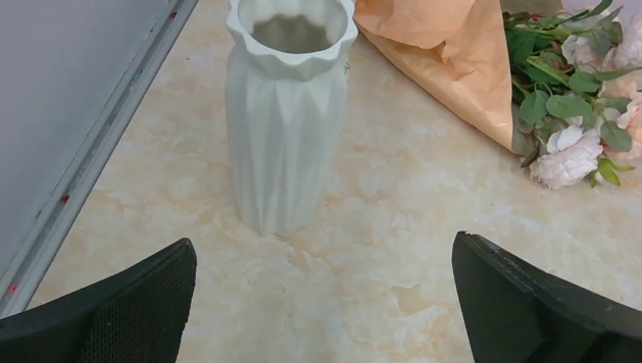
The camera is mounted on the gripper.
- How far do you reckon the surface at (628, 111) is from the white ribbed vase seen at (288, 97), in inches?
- Roughly 15.0 inches
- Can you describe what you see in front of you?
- A whitish pleated vase stands empty on a beige, marble-patterned surface. A bouquet of pale pink and white flowers with green leaves lies at the upper right, wrapped in peach-coloured paper. A metal rail runs along the left side, and two dark gripper fingers reach in from the bottom corners.
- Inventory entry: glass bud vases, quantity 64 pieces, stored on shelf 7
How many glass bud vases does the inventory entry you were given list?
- The entry lists 64 pieces.
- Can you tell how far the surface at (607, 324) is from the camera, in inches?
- Roughly 2.9 inches
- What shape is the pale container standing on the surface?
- It is a tall, roughly cylindrical vase with angular, pleated sides and a zigzag rim.
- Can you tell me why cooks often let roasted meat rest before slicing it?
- Resting helps the meat hold on to more of its juices when it is cut.
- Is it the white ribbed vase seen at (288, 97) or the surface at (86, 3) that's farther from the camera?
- The surface at (86, 3)
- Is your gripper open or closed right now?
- My gripper is open, with its two fingers spread wide apart.
